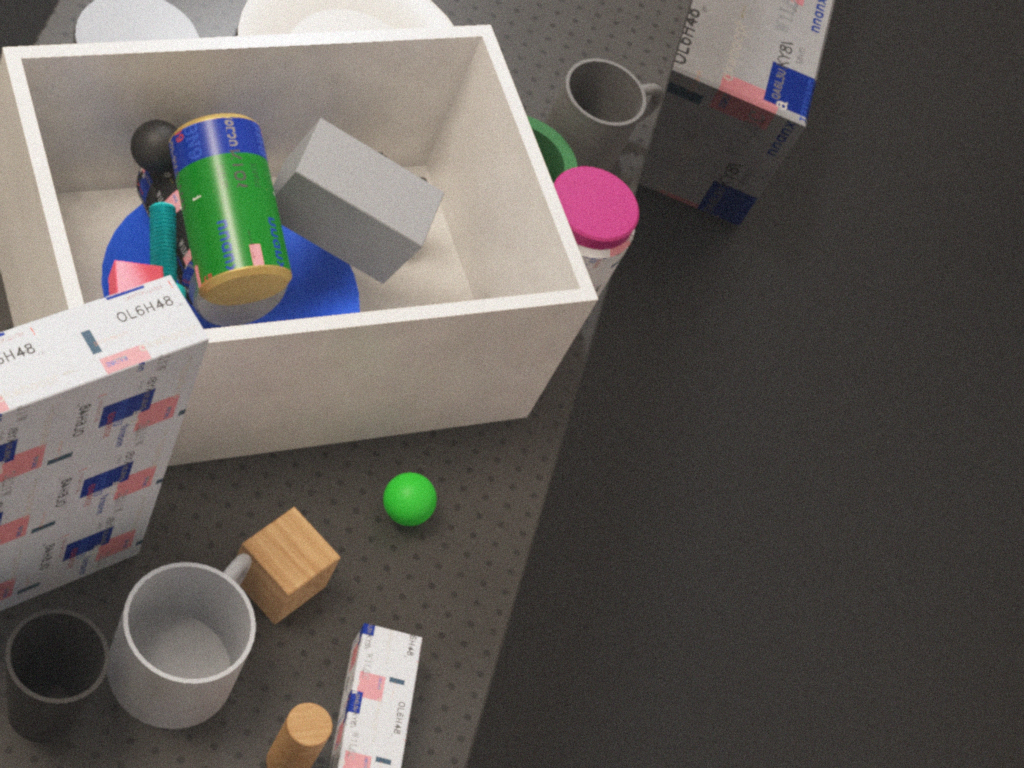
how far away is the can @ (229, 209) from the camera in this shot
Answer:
1.38 m
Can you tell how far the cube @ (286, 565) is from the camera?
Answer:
1.41 m
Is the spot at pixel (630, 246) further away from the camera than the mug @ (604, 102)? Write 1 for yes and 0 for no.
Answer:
1
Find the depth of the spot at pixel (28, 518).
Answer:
1.27 m
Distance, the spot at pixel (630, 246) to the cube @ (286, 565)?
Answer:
1.23 m
